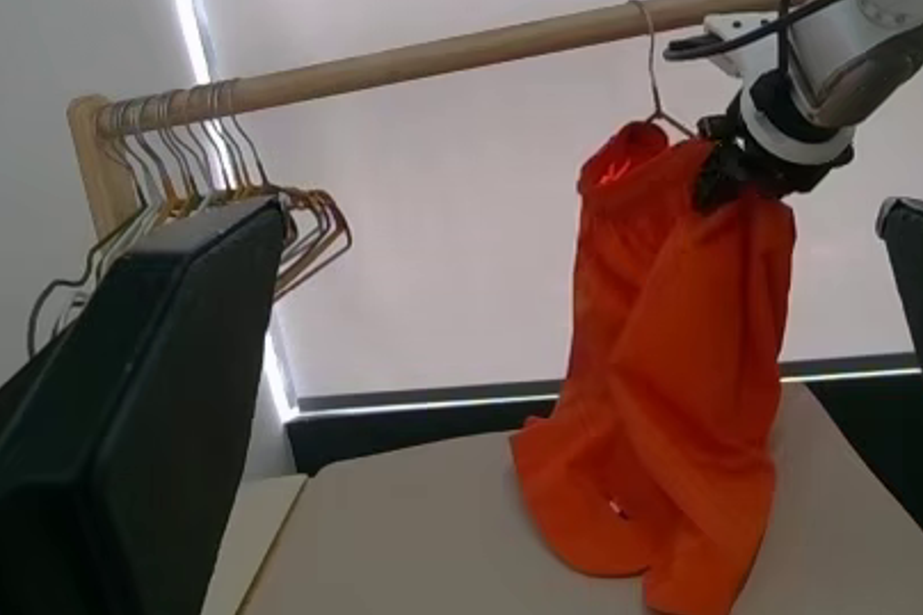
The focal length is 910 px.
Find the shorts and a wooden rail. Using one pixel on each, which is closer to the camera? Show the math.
Shorts: at (672, 389), depth ≈ 60.4 cm
Wooden rail: at (432, 60), depth ≈ 77.5 cm
Comparison: 60.4 < 77.5
Answer: shorts
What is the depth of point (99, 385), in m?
0.07
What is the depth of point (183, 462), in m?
0.07
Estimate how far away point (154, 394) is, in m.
0.07
